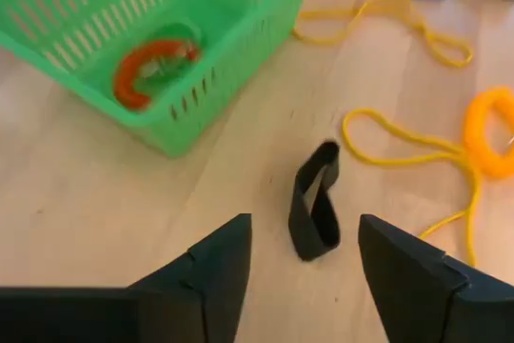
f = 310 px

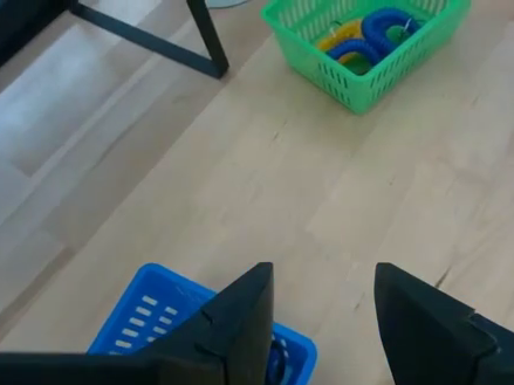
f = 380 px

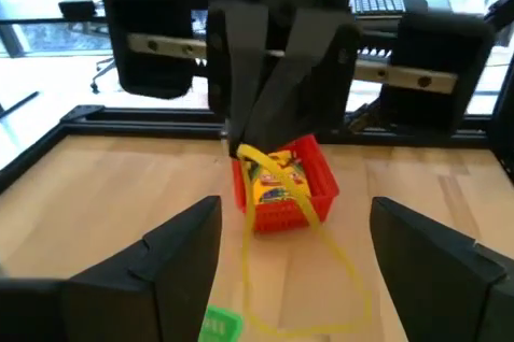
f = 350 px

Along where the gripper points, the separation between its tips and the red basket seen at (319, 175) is 0.296 m.
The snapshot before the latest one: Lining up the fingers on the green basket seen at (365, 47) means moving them 0.050 m to the right and 0.078 m up.
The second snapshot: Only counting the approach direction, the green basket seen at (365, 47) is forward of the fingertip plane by 0.227 m.
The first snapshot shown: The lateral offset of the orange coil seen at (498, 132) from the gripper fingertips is 0.127 m to the right.
